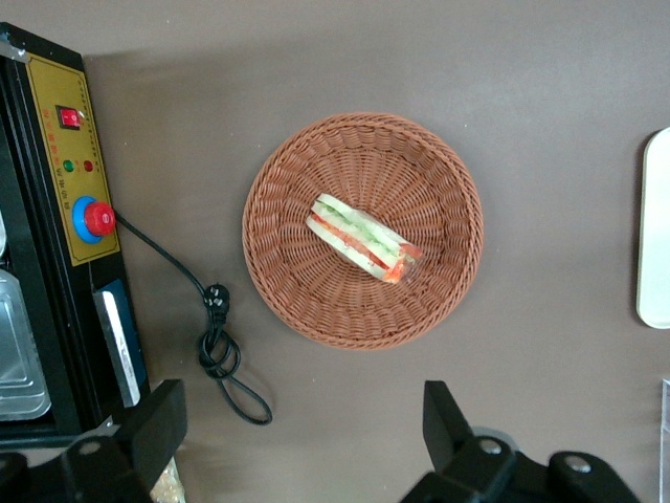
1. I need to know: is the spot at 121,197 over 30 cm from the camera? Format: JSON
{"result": true}
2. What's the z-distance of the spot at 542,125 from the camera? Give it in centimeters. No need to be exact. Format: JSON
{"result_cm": 51}
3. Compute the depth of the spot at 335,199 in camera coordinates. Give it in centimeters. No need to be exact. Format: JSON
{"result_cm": 50}
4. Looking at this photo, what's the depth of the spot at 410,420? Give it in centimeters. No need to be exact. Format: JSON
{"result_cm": 61}
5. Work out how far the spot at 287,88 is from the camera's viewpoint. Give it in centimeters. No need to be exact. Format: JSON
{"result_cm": 52}
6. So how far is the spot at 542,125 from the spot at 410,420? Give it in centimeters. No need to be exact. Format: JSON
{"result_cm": 45}
